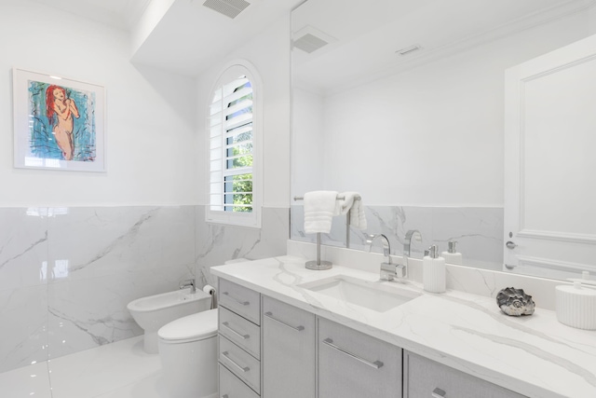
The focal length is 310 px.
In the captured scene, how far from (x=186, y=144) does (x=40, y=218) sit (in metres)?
1.30

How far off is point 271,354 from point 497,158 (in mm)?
1194

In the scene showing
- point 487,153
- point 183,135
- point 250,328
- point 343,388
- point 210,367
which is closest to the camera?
point 343,388

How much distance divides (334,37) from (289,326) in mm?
1585

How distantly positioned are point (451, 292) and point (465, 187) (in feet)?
1.39

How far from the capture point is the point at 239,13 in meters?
2.02

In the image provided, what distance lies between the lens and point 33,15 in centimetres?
224

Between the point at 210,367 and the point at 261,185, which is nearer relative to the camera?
the point at 210,367

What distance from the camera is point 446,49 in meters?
1.32

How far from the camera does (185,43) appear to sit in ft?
7.86

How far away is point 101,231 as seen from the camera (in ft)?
8.28

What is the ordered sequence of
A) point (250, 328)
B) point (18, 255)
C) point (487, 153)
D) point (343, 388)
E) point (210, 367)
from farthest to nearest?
point (18, 255) → point (210, 367) → point (250, 328) → point (487, 153) → point (343, 388)

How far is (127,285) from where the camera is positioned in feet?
8.66

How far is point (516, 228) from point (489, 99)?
503 millimetres

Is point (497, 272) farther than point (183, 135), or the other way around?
point (183, 135)

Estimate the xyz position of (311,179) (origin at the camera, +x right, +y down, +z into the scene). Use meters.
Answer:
(0.08, -0.12, 1.93)

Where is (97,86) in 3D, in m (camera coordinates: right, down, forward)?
(-1.63, -0.91, 2.50)

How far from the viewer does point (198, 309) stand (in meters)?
2.66

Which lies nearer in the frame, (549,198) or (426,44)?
(549,198)

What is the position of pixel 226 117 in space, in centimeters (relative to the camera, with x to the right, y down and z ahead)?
(-62, -71, 269)

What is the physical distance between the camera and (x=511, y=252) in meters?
1.14

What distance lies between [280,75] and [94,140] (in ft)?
5.27

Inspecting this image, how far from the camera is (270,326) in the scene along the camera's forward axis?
1309mm
